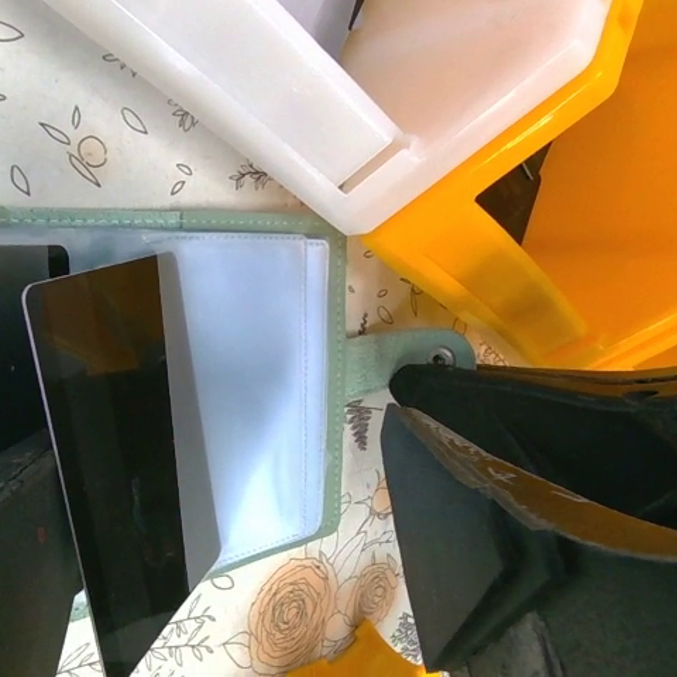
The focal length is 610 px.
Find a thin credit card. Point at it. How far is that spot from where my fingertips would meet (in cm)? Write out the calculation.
Where the fingertips would meet: pixel (245, 421), depth ≈ 14.9 cm
Thin credit card: pixel (116, 377), depth ≈ 12.4 cm
Forward = object depth - fingertip depth = 12.4 - 14.9 = -2.5 cm
Right of the fingertips ≈ -2.6 cm
Down from the fingertips ≈ -1.2 cm
Distance = sqrt(forward^2 + right^2 + down^2) = sqrt((-2.5)^2 + (-2.6)^2 + (-1.2)^2) = 3.8 cm
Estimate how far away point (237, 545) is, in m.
0.182
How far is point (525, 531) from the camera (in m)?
0.074
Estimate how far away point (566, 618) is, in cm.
6.4
